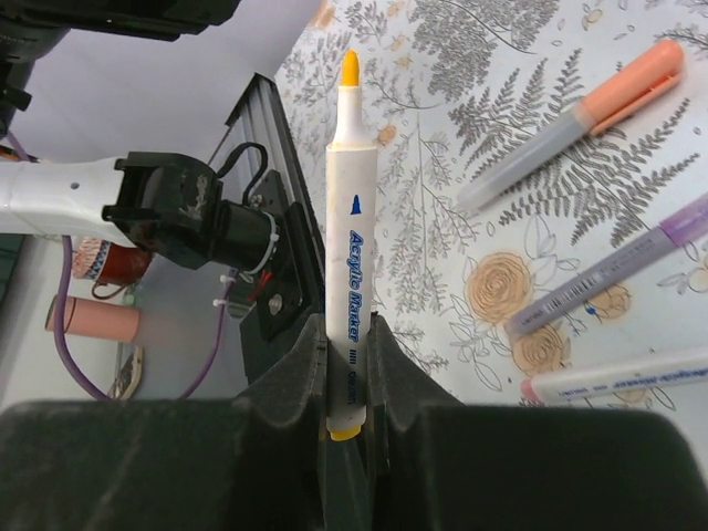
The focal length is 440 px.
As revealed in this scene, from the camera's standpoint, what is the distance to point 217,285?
545 millimetres

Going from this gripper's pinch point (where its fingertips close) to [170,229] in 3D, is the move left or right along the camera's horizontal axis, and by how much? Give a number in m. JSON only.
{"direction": "left", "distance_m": 0.147}

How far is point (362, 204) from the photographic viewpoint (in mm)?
104

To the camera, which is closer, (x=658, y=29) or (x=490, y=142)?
(x=658, y=29)

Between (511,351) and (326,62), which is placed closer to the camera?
(511,351)

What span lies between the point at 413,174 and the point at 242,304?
9.88 inches

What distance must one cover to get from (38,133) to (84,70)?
12.2cm

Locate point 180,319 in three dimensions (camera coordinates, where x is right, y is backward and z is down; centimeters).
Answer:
(-24.7, -61.6, 6.9)

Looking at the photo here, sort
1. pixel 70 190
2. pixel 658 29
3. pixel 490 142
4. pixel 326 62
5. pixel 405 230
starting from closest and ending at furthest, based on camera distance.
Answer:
pixel 658 29 < pixel 490 142 < pixel 405 230 < pixel 70 190 < pixel 326 62

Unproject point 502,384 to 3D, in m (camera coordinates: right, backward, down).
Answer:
(0.076, -0.221, 0.058)

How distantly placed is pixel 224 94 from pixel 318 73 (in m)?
0.213

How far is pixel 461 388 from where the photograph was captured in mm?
238

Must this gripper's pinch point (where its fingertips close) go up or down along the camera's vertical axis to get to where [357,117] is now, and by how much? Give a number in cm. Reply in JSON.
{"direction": "up", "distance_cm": 5.3}

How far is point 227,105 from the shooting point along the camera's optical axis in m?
0.645

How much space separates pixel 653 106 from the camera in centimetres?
20.1

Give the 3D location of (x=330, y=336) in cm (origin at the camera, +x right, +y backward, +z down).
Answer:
(-0.7, -11.8, 1.8)

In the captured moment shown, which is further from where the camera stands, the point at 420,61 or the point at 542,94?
the point at 420,61

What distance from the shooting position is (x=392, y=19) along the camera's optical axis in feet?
1.301

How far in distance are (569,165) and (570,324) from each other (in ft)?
0.275

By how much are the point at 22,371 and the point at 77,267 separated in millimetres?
1632

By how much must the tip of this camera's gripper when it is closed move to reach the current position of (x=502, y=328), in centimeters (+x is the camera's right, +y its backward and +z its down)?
(8.0, -8.1, 1.1)

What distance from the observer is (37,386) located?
199.6 cm

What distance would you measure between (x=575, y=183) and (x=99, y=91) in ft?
2.024

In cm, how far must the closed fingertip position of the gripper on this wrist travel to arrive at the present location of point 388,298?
15.4

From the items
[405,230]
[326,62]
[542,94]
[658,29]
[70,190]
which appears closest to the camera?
[658,29]

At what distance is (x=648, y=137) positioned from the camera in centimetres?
19.9

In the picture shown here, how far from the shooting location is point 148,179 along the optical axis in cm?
34.9
